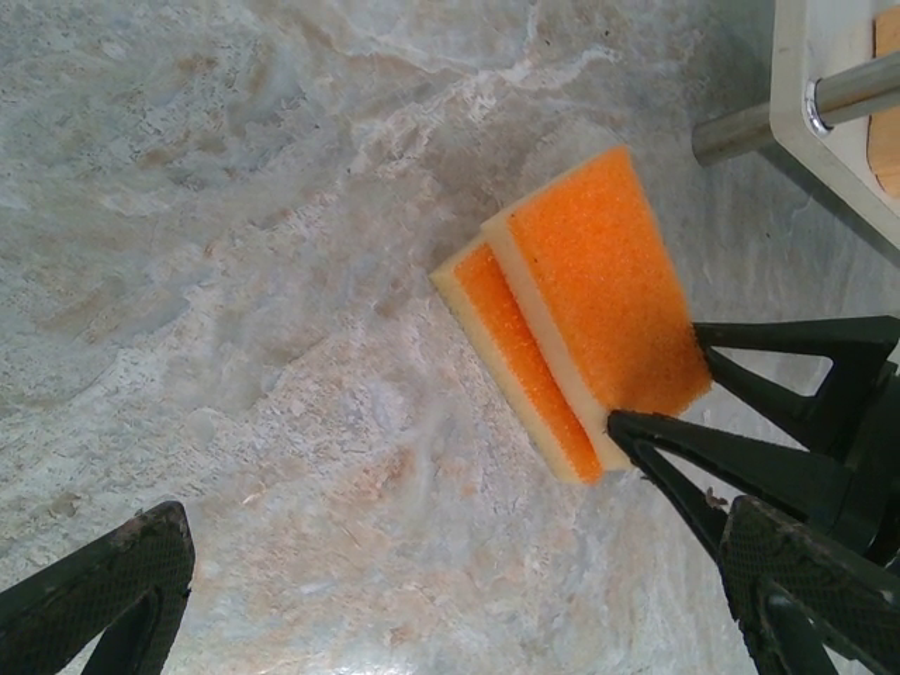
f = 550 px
> What is the remaining forward travel for the fingers to reach the metal shelf leg near (x=746, y=127)?
[a] 14.0 cm
[b] 25.9 cm
[b] 25.9 cm
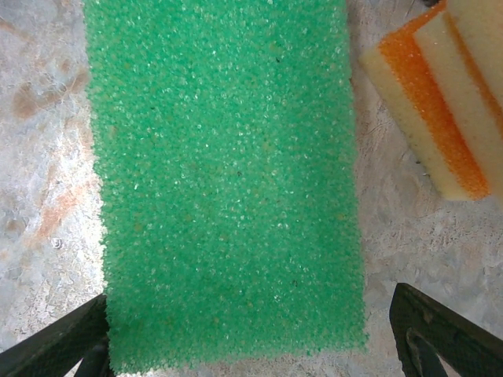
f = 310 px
> What is the remaining forward travel for the fingers to reach the green sponge near (x=228, y=181)?
0.7 cm
